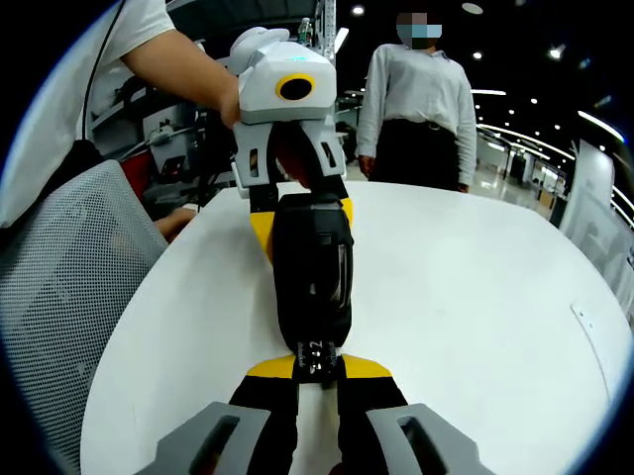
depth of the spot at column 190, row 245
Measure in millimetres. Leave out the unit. 268
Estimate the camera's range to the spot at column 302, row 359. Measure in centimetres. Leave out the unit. 11.4
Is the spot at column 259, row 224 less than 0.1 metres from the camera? nope
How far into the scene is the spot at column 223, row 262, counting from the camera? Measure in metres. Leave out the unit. 0.237
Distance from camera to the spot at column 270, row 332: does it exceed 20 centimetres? nope
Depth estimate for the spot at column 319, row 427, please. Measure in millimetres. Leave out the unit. 95
